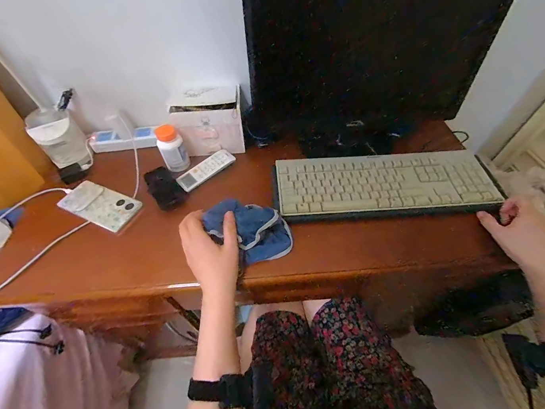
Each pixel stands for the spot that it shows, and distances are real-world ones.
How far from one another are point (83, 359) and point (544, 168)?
1.34m

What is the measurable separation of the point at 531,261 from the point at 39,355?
0.97 metres

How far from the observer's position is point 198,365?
1.139 ft

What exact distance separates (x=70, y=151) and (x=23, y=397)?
529mm

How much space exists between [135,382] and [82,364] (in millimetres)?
320

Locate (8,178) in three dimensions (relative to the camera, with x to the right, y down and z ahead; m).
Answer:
(-0.589, -0.057, 0.572)

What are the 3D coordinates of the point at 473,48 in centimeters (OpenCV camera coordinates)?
(36.3, -28.2, 46.2)

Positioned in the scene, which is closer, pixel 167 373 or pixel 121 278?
pixel 121 278

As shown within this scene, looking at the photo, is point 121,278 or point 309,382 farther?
point 121,278

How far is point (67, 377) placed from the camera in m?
0.62

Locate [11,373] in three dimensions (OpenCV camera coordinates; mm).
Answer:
(-525, 340, 516)

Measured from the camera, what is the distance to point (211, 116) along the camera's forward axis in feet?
1.79

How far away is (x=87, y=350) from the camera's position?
68.3 cm

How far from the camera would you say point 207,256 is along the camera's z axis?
1.283 ft

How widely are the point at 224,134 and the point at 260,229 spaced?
0.27 m

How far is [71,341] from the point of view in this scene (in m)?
0.63

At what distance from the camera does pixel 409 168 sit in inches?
21.46

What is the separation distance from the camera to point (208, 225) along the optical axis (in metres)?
0.42

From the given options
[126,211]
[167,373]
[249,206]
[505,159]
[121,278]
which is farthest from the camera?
[167,373]

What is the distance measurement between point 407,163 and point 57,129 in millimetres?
751

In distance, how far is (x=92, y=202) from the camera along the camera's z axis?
52.2 cm

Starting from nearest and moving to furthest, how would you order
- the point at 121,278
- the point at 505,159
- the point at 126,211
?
the point at 126,211 → the point at 121,278 → the point at 505,159

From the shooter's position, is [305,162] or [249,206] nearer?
[249,206]
